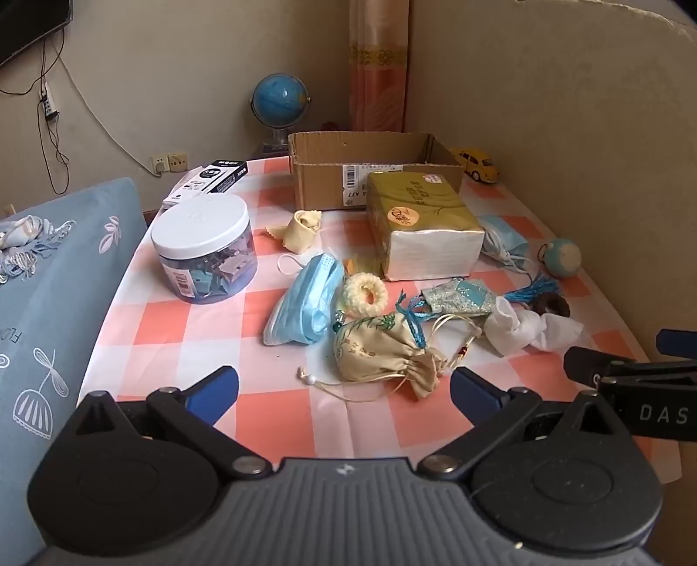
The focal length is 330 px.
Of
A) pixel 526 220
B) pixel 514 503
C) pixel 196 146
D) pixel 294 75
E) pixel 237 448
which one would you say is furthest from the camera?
pixel 196 146

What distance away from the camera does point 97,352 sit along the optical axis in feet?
0.806

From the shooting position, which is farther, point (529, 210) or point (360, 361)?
point (529, 210)

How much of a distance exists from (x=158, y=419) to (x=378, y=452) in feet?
0.509

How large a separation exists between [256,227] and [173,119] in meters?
1.135

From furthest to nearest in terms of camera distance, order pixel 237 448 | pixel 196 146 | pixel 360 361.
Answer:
pixel 196 146 → pixel 360 361 → pixel 237 448

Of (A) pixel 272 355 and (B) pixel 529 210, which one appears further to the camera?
(B) pixel 529 210

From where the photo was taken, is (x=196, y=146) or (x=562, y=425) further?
(x=196, y=146)

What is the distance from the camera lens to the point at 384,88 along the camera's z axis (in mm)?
828

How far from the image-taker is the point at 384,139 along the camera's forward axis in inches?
18.78

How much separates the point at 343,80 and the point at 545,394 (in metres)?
1.340

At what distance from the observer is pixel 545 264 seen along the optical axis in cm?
33.4

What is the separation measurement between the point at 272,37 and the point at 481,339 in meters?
1.309

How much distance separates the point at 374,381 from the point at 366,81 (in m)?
0.895

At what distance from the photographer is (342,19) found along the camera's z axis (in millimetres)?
945

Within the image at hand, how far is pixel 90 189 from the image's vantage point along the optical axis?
2.253 ft

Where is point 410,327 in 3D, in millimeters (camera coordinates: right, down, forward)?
(46, 24, 222)

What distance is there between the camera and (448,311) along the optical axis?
0.264 metres

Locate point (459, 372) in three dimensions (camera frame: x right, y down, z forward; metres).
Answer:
(0.049, 0.034, 0.129)

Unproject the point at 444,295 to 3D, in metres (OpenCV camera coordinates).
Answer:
(0.086, 0.003, 0.271)

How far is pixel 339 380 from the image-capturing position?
0.238 m

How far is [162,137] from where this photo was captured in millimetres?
1129

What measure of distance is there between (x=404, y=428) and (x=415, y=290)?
0.472ft
